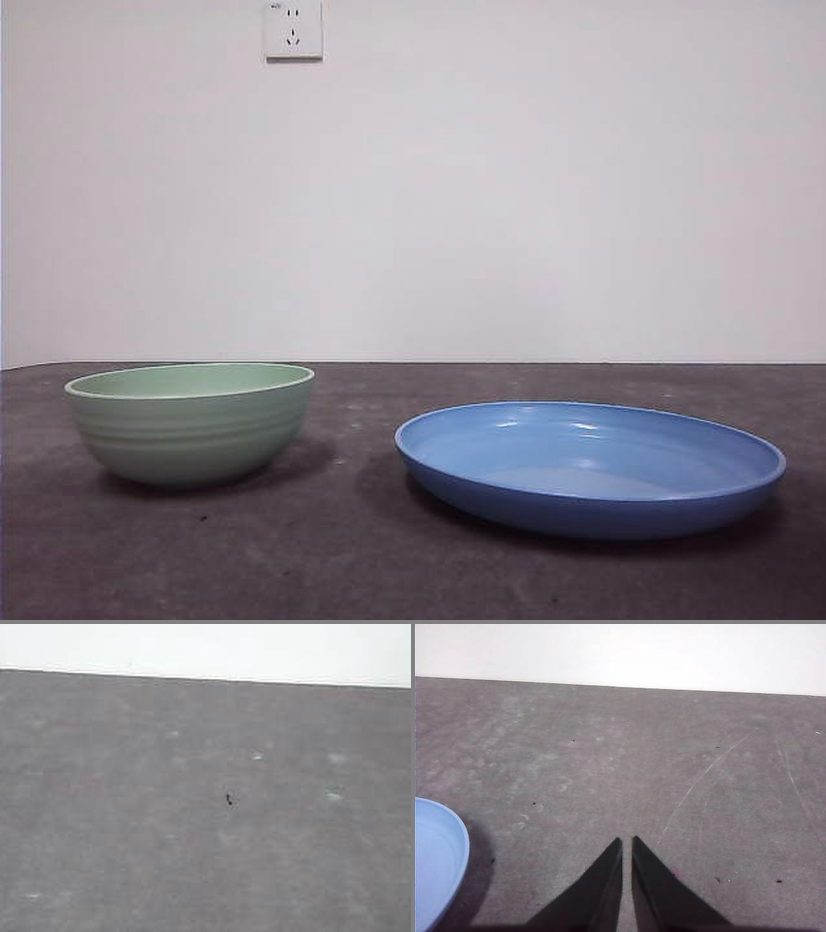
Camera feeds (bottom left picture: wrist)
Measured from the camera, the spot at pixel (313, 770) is 547 millimeters away.
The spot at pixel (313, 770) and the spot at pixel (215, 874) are 178 millimeters apart.
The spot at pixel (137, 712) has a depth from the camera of 644 millimeters.
